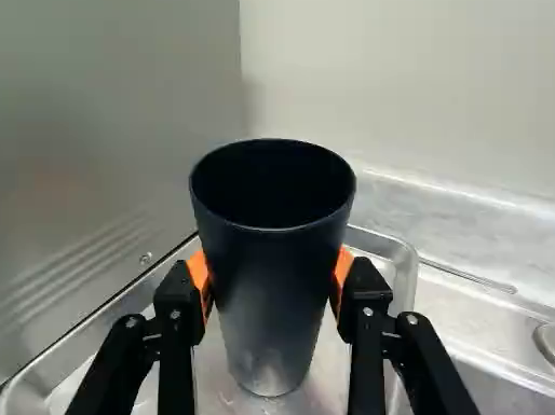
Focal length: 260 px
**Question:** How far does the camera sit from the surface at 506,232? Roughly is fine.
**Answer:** roughly 282 mm

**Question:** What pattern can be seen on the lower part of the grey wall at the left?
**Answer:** Parallel ridges or lines

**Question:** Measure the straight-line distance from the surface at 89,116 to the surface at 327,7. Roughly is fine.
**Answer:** roughly 270 mm

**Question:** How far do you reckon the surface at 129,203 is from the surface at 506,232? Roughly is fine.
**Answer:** roughly 378 mm

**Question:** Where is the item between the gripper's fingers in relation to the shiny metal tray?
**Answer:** It is in or just above the metal tray.

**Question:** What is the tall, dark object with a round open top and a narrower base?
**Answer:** A cup or tumbler

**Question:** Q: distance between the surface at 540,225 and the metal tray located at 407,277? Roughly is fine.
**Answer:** roughly 144 mm

